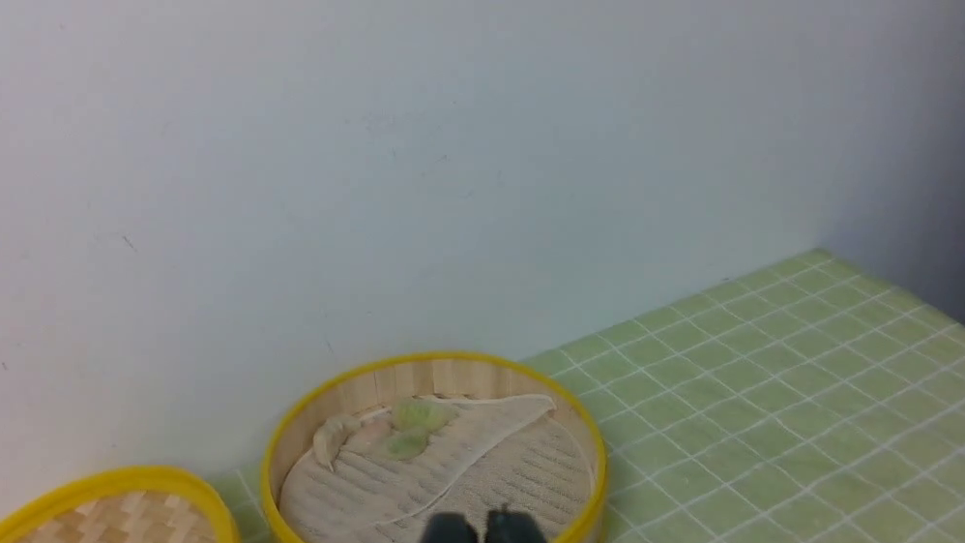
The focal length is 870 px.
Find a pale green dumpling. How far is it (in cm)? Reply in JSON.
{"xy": [425, 414], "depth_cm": 74.2}
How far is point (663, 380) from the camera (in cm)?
82.9
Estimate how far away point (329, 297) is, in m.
0.705
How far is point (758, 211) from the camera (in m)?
0.932
